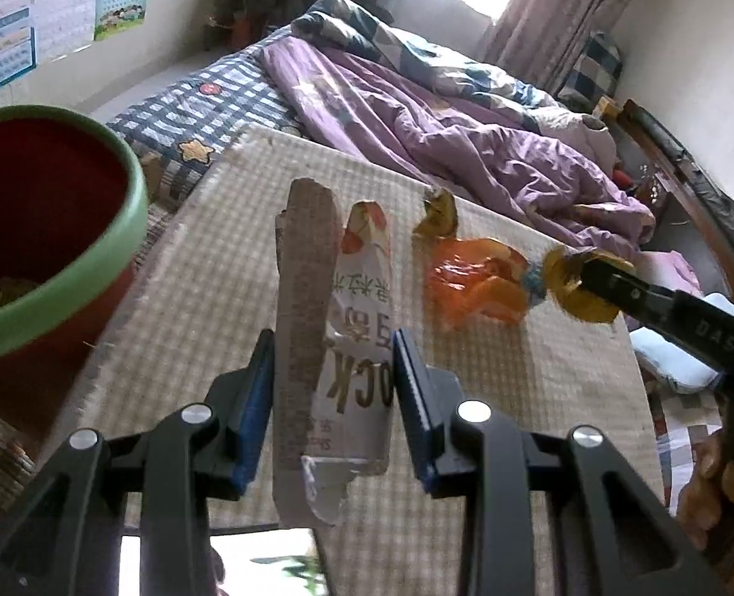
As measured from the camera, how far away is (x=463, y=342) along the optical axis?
1.049 ft

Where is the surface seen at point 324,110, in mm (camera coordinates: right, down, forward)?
(-128, -583, 1108)

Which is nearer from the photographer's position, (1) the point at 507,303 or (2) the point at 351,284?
(2) the point at 351,284

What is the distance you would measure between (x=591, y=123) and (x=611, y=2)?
1.482 metres

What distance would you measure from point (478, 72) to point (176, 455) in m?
1.882

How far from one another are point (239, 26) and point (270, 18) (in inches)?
9.16

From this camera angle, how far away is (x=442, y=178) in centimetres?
105.3

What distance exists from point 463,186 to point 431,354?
84.0 centimetres

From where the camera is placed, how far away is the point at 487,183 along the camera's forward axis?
1024mm

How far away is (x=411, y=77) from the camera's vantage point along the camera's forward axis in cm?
141.5

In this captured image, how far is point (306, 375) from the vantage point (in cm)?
10.3

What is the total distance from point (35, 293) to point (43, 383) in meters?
0.083

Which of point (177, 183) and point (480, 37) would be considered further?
point (480, 37)

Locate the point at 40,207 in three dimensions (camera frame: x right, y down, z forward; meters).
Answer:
(-0.308, -0.074, 0.263)

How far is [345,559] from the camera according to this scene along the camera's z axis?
0.187m

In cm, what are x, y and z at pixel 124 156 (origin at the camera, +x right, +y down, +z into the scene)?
(-17.4, -9.7, 22.6)

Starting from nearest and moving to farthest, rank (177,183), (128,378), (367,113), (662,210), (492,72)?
(128,378) < (177,183) < (367,113) < (662,210) < (492,72)

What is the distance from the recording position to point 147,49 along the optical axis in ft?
5.225

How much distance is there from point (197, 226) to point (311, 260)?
0.693 ft

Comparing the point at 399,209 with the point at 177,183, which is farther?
the point at 177,183

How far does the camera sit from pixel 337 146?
1009 millimetres

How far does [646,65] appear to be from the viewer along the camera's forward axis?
1.787 metres

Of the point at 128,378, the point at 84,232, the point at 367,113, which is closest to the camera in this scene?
the point at 128,378
